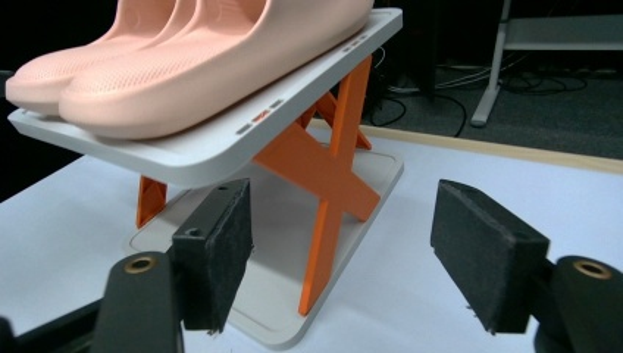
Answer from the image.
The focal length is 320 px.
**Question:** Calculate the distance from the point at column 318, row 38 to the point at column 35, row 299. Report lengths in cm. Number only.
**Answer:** 38.2

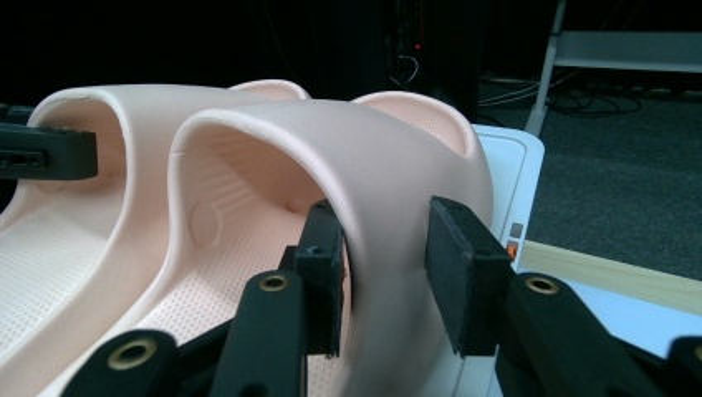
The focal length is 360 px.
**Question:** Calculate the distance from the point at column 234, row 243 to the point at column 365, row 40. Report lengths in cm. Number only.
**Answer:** 140.7

